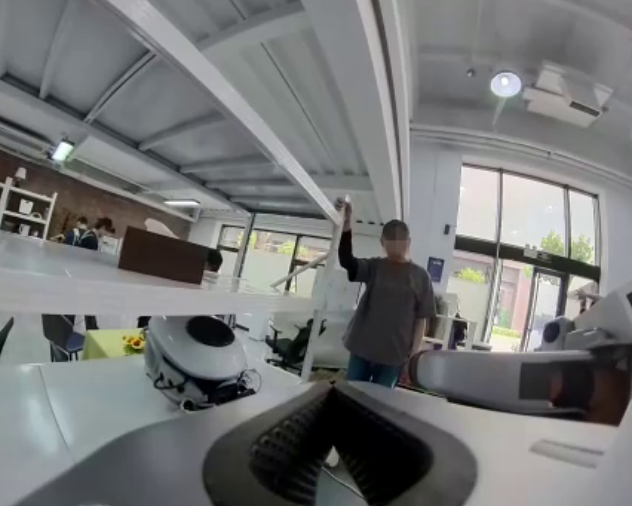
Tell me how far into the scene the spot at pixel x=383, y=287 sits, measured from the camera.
1.37 m

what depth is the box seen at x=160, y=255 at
0.47 m

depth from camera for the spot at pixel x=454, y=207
3.58 m

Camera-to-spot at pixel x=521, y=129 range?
2.79 m

